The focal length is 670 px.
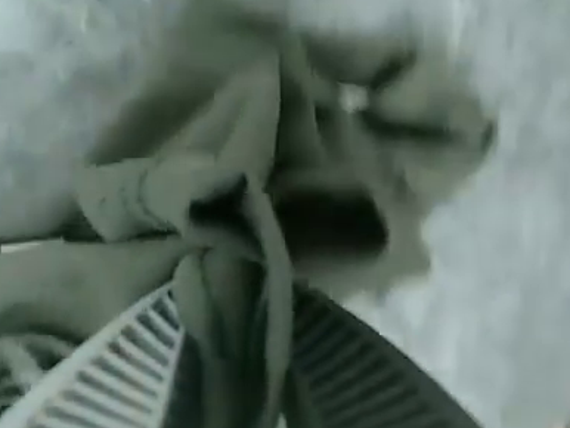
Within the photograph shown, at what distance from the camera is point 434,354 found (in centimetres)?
23.0

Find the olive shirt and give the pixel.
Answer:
[299, 155]

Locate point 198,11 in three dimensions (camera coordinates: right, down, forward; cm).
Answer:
(-2.6, -6.2, 20.0)

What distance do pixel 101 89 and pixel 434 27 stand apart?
0.346 feet

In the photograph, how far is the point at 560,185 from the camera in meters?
0.21

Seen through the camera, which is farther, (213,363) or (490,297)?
(490,297)

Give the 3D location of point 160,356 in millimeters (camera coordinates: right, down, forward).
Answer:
(-19, 21, 102)

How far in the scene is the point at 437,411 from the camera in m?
0.09

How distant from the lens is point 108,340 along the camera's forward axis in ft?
0.34

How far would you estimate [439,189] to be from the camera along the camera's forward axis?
8.20 inches

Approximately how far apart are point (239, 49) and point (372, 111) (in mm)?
44

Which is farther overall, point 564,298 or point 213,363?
point 564,298

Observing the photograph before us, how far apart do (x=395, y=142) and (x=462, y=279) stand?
0.06 metres

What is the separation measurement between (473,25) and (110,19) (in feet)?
0.37

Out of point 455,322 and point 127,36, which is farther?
point 455,322

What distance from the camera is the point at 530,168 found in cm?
21.4

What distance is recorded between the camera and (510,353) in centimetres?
23.1

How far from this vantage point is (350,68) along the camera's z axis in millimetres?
198
